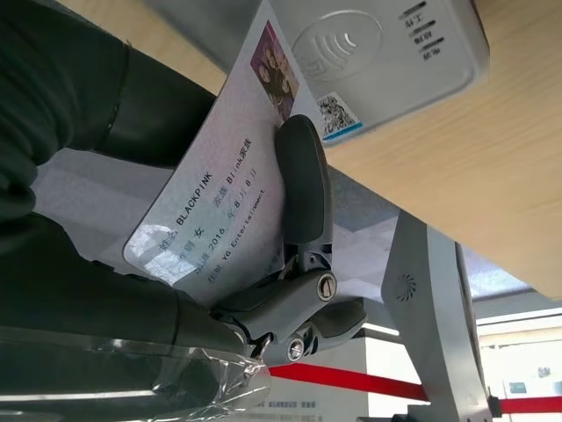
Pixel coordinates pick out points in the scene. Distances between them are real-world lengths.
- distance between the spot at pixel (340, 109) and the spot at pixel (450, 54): 1.8 inches.
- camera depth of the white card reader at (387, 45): 5.2 inches.
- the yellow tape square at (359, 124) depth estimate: Yellow tape square not found.
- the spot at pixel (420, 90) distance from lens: 5.7 inches.
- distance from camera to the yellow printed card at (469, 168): No yellow printed card visible.
